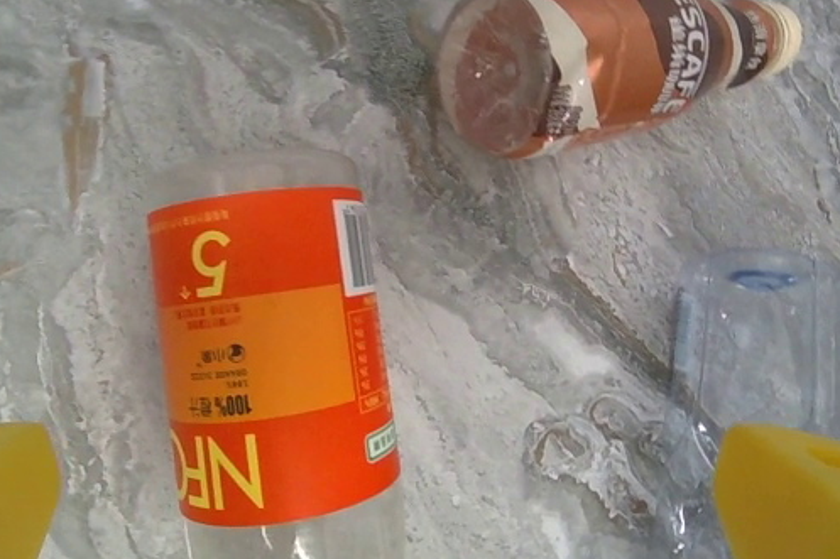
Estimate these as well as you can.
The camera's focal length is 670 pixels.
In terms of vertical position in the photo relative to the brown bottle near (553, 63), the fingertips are further down.
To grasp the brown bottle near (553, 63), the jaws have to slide right.
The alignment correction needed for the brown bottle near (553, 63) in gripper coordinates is 4.9 cm to the right and 2.8 cm up.
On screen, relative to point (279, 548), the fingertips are higher.
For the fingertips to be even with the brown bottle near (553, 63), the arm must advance 12.3 cm.
